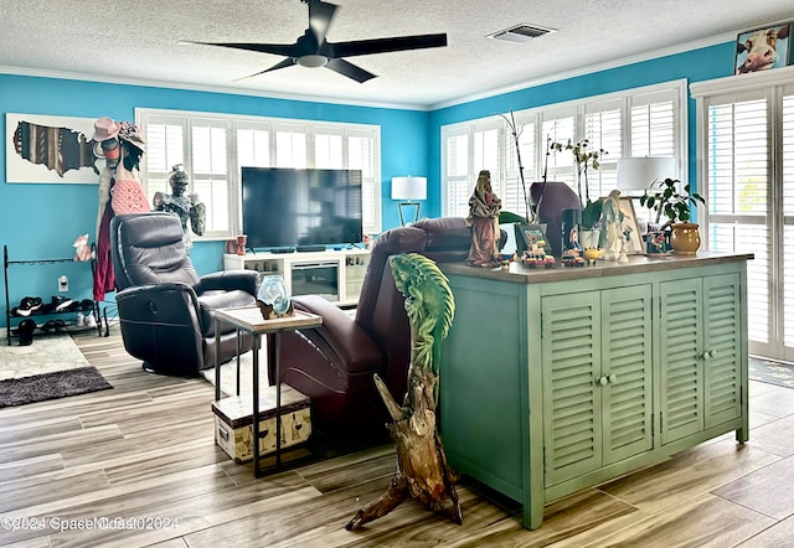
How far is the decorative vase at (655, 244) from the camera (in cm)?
303.1
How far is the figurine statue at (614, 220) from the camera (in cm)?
271.5
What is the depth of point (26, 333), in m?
5.555
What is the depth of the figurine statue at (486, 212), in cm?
252.9
